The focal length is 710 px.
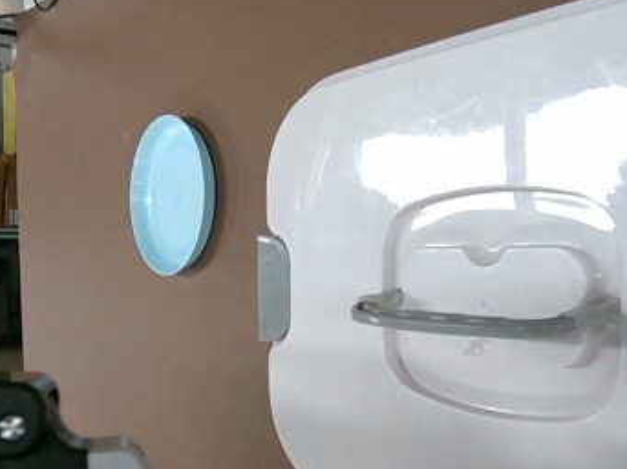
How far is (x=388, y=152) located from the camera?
35.1 centimetres

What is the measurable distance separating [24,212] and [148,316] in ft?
1.719

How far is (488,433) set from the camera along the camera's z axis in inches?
11.91

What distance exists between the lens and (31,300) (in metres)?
1.266

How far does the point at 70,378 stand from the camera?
3.684 feet

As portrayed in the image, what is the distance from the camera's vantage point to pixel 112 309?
0.991m

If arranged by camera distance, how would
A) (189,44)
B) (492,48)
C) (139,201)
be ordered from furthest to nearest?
(139,201)
(189,44)
(492,48)

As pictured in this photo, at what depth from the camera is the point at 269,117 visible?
0.692 meters

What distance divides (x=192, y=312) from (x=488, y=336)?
57.0 cm

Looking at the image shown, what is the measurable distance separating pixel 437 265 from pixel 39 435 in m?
0.220

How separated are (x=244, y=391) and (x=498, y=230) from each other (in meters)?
0.485

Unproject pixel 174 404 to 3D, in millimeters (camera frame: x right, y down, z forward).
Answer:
(-168, 207, 851)

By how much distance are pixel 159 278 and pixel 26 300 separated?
0.537 m

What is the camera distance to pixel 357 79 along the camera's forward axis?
36.9 cm

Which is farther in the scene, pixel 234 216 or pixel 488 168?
pixel 234 216

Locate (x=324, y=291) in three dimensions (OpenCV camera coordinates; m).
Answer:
(0.006, 0.031, 0.387)

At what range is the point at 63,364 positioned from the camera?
3.781ft

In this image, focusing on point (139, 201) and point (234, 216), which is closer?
point (234, 216)

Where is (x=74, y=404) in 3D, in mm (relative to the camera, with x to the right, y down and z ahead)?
(-378, 269, 1110)

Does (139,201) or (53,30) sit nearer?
(139,201)

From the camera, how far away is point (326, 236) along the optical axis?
387 millimetres

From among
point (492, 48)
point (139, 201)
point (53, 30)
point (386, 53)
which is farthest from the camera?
point (53, 30)

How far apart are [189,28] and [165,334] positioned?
363 millimetres
